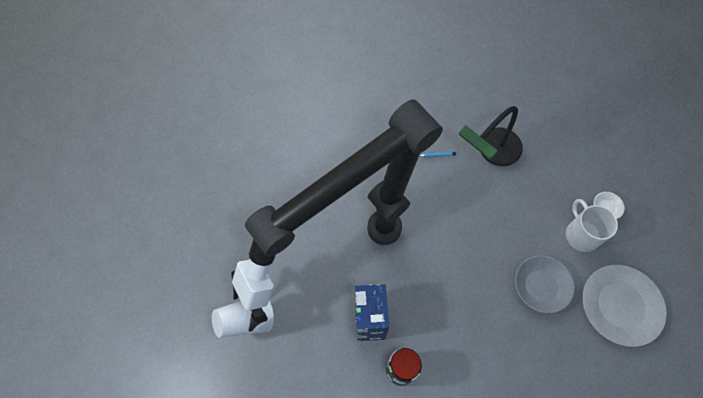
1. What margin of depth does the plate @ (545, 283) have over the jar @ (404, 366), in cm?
Approx. 20 centimeters.
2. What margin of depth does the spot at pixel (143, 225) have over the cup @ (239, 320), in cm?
Approx. 26 centimeters.
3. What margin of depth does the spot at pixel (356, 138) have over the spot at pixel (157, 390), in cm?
Approx. 26 centimeters.
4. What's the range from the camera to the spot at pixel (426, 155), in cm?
Approx. 146 centimeters.
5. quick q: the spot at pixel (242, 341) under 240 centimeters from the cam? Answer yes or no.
Yes.
